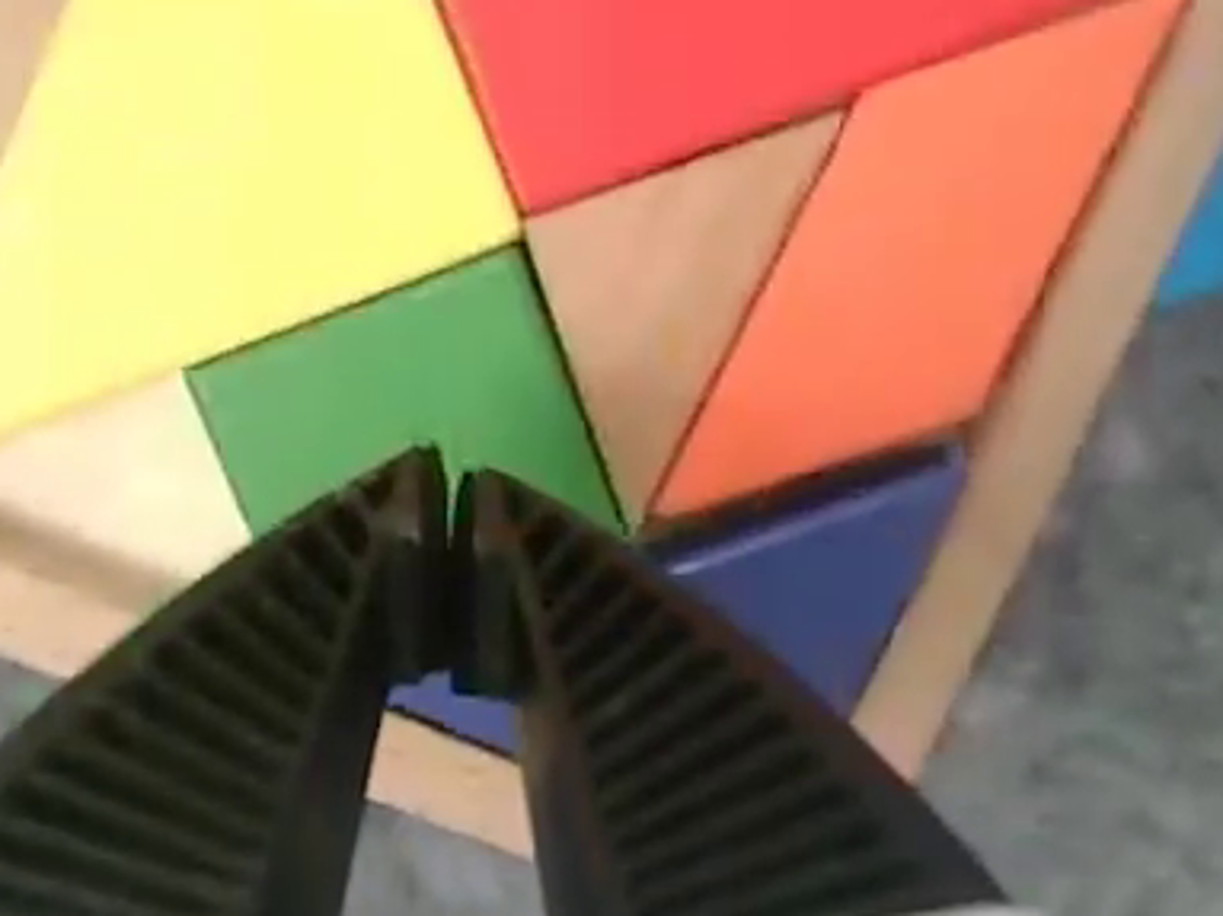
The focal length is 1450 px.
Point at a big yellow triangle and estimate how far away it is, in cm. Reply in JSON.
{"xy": [247, 154], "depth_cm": 14.4}
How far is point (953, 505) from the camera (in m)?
0.152
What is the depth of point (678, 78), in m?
0.145
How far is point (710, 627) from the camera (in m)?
0.104
